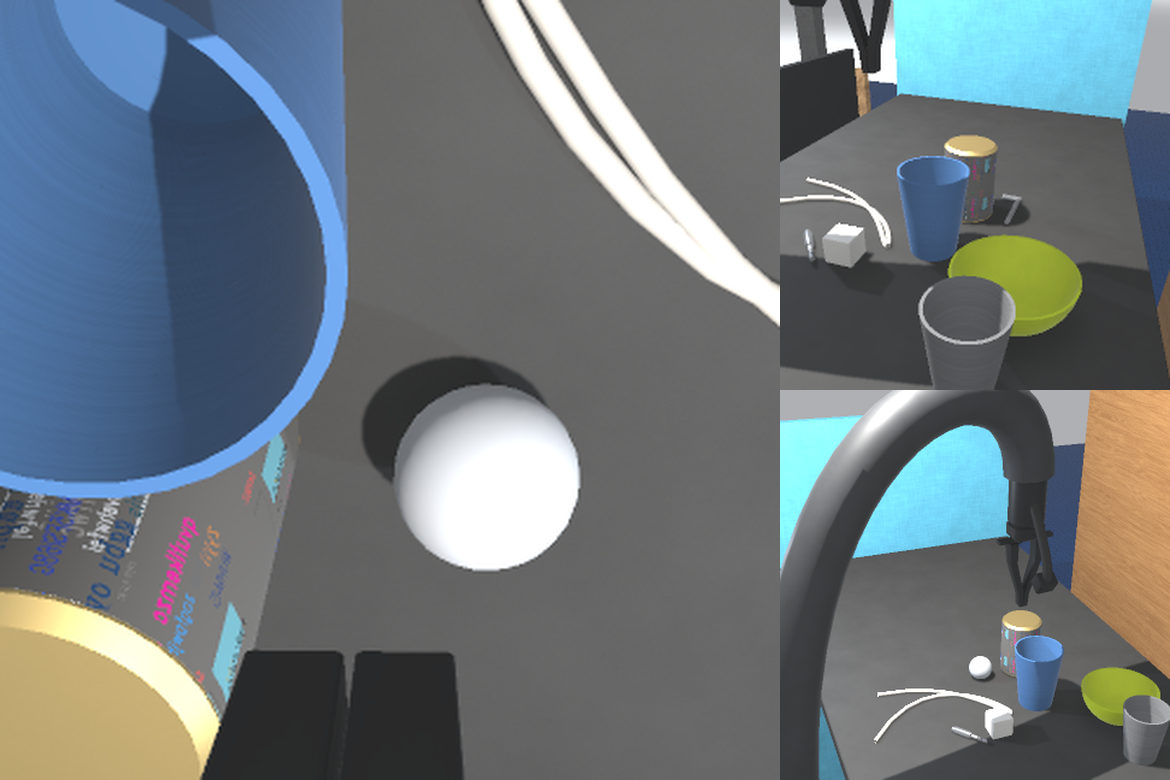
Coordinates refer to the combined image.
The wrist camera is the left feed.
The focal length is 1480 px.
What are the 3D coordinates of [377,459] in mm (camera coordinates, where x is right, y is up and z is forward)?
(-3, -17, 367)

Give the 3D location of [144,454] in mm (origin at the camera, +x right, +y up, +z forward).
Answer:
(-39, -10, 238)

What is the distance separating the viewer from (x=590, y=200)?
32.3 centimetres

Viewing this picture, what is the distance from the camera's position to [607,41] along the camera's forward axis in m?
0.302

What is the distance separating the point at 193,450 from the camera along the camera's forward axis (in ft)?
0.768

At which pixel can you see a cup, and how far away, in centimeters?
(71, 177), 29.0 centimeters

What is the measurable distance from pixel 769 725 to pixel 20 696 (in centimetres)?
22.8

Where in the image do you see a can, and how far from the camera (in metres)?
(52, 663), 0.259 metres

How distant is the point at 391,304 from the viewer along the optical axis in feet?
1.121

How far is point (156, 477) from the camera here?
23.3 cm

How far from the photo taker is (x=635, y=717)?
411 mm

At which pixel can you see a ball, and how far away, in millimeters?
(487,477), 319 millimeters

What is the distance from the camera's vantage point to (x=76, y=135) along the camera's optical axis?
0.298 meters

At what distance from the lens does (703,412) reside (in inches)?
13.83
